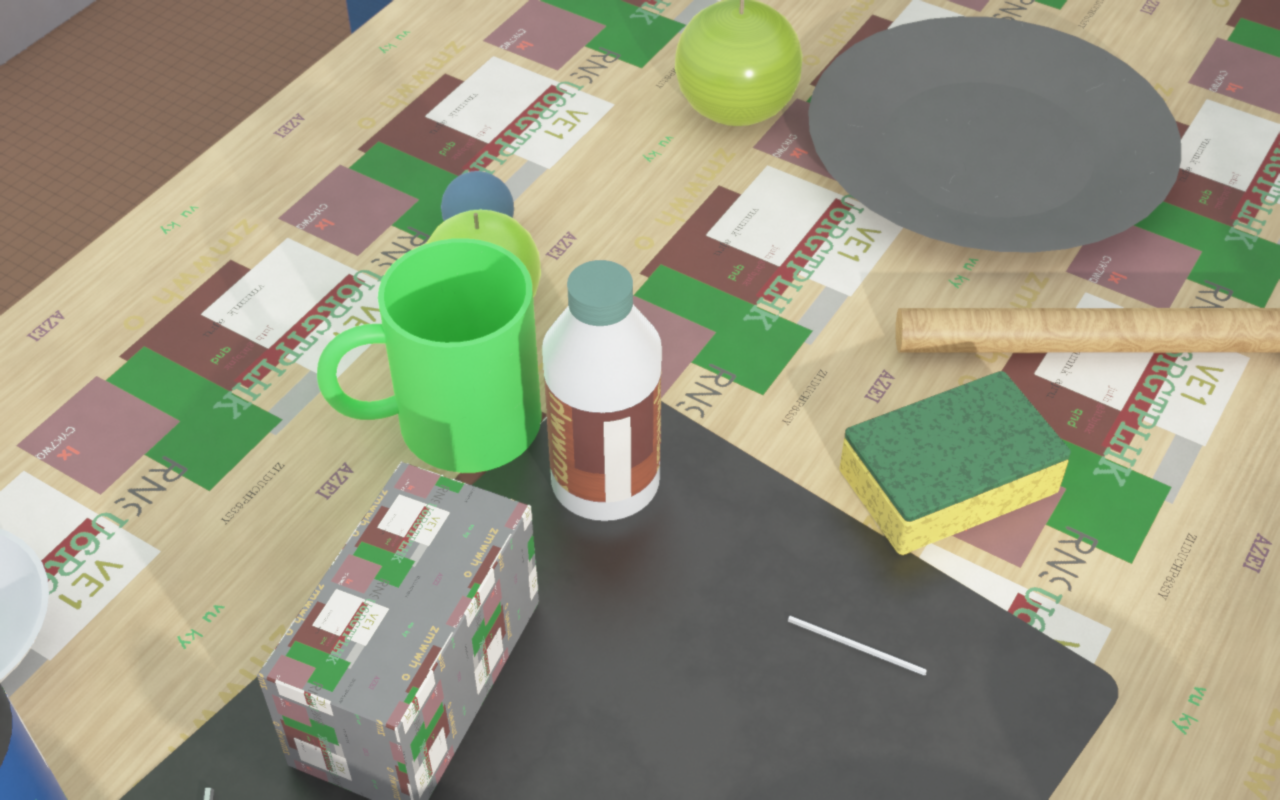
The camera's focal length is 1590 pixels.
Q1. Tell me by how much the plate seen at [995, 134] is farther from the camera than the box seen at [403, 636]. Answer in a sentence.
A1. The extra depth of the plate seen at [995, 134] over the box seen at [403, 636] is 13.2 inches.

Q2. depth from camera for pixel [719, 696]
Answer in a sentence.
A2. In camera coordinates, pixel [719, 696] has a depth of 29.1 inches.

Q3. I want to know how far the mug seen at [451, 383] is from the camera. Answer in a sentence.
A3. The distance from the camera to the mug seen at [451, 383] is 30.5 inches.

Q4. Could you tell me how far apart the plate seen at [995, 134] and the mug seen at [451, 383] really are? Answer in a sentence.
A4. The mug seen at [451, 383] lies at a distance from the plate seen at [995, 134] of about 16.6 inches.

Q5. Tell me how far into the scene pixel [817, 628] sits, measured from the camera. Answer in a sentence.
A5. The camera is separated from pixel [817, 628] by 30.0 inches.

